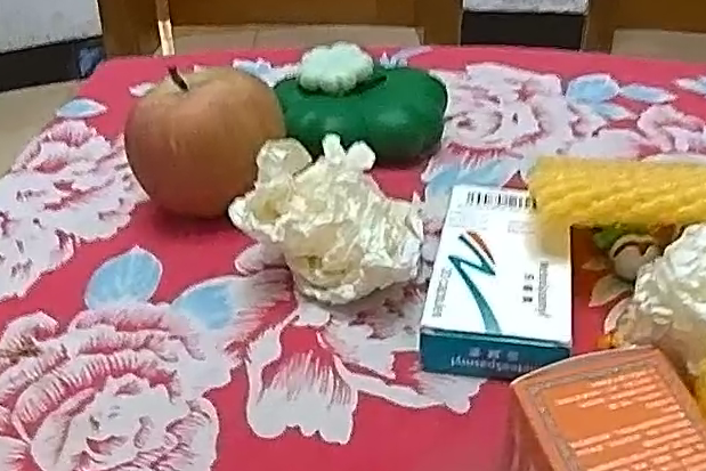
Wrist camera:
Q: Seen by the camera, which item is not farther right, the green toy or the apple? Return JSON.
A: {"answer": "the apple"}
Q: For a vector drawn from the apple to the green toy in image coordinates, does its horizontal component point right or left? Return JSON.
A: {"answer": "right"}
